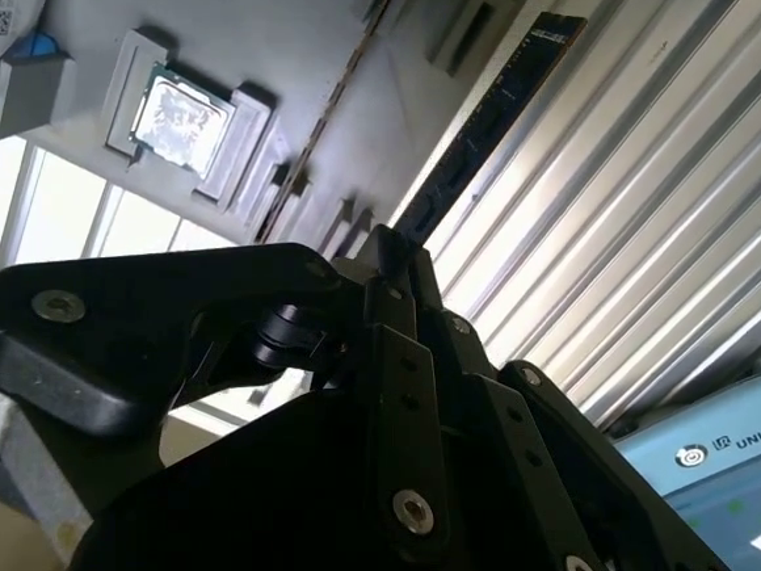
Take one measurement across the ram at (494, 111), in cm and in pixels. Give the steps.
Actual size ≈ 6.8 cm
Opposite edges: (404, 235), (565, 16)
Size in the image = √((565 − 404)² + (235 − 16)²) = 272 px
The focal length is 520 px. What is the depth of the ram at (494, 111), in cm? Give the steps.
Depth = focal length × actual size / size in the image = 520 × 6.8 / 272 = 13.0 cm
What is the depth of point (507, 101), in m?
0.13
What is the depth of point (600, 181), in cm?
25.5
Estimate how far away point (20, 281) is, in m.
0.07
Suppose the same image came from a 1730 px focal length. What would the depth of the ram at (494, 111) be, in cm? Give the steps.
Depth = focal length × actual size / size in the image = 1730 × 6.8 / 272 = 43.2 cm
